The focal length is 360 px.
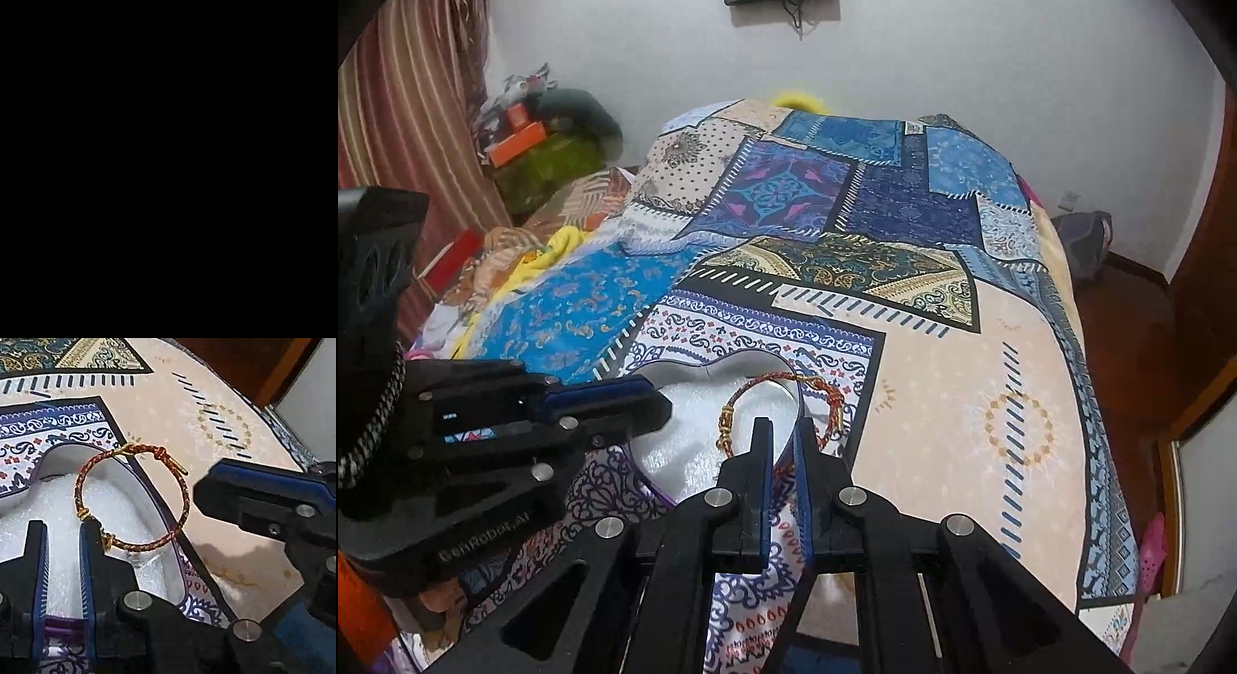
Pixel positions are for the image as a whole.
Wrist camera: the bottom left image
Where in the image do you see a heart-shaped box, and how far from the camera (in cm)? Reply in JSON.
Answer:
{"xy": [54, 469], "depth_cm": 17.2}

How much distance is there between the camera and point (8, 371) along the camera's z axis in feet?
0.72

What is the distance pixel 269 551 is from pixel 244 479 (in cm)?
11.9

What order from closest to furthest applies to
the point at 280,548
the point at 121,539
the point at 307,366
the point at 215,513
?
the point at 215,513 → the point at 121,539 → the point at 280,548 → the point at 307,366

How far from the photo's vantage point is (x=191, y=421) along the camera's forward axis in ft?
0.95

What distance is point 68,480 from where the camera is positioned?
6.82 inches

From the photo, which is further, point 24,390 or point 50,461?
point 24,390

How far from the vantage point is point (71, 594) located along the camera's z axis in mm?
138

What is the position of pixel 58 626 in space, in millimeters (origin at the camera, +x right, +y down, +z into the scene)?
(-39, 48, 126)

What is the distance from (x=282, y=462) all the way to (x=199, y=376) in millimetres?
118

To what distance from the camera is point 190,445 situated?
27.1cm

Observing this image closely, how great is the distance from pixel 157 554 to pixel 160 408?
15.0 centimetres

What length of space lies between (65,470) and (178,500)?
83mm

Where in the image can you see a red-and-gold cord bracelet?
(133, 501)

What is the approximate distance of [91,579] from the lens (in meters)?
0.09

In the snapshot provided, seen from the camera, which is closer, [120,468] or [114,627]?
[114,627]

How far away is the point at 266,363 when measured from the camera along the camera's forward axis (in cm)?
172.6

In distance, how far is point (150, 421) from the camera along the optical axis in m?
0.26

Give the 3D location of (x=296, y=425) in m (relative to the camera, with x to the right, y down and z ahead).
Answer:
(0.484, -0.269, 1.227)
